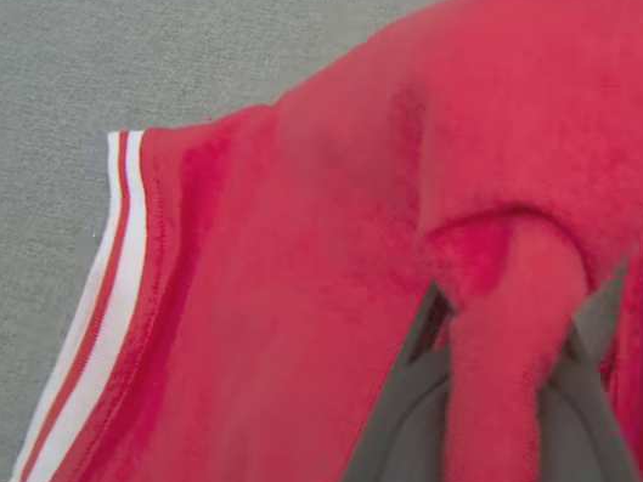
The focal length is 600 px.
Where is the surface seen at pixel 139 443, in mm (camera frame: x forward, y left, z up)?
(221, 58, -67)

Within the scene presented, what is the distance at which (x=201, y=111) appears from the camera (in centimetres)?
28.3

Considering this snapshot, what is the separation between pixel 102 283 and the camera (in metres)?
0.248

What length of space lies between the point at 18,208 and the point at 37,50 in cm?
8.8

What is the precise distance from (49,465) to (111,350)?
0.042 metres

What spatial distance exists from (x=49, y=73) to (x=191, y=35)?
69 millimetres

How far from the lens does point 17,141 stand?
312 mm

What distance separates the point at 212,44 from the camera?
11.95 inches

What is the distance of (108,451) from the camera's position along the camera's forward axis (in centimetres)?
22.5

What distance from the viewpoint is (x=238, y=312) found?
20.6cm

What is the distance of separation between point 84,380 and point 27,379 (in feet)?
0.100

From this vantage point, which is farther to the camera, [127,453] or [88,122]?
[88,122]

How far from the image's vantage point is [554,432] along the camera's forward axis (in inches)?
2.62

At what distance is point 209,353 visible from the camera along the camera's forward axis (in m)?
0.213

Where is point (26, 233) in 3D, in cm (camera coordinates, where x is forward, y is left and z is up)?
(28.8, 11.9, 0.4)

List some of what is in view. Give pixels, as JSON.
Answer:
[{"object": "garment", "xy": [252, 313]}]
